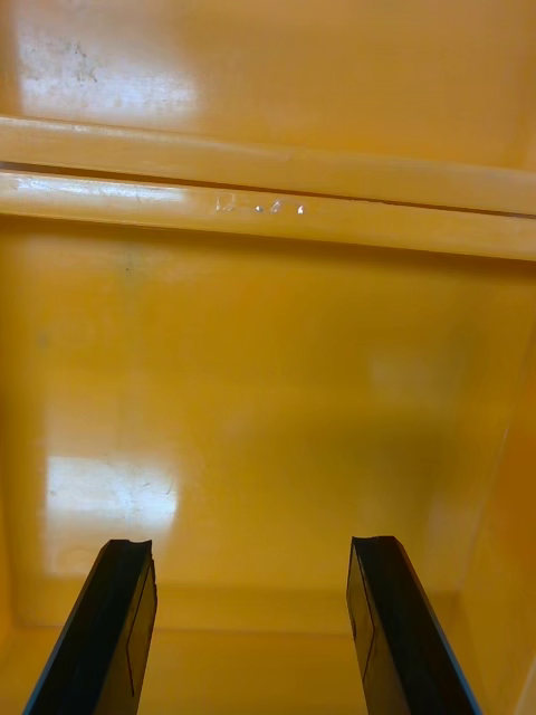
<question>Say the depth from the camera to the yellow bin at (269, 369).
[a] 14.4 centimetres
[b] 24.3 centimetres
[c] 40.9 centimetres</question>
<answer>b</answer>
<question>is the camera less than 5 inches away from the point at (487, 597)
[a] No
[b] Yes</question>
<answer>a</answer>
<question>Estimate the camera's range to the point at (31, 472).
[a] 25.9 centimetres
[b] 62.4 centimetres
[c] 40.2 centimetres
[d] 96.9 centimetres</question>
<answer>a</answer>
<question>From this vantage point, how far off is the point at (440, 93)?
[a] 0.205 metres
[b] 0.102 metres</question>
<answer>a</answer>
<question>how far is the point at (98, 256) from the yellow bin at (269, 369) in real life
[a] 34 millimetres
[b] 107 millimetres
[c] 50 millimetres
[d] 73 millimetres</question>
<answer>b</answer>
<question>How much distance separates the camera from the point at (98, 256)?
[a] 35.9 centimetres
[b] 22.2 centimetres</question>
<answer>b</answer>
